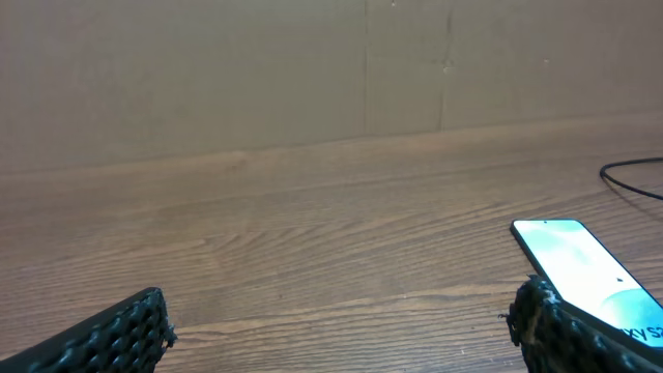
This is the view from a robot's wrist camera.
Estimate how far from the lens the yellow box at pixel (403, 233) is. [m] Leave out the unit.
not in this picture

How far from the camera would you say the spot at (169, 193) is? [m] Leave out the unit.
0.485

Locate a plain brown wall and estimate the distance from the camera (m).
(208, 73), 0.543 m

Is the spot at (426, 193) nearer to the point the photo was taken from than the spot at (497, 127)?
yes

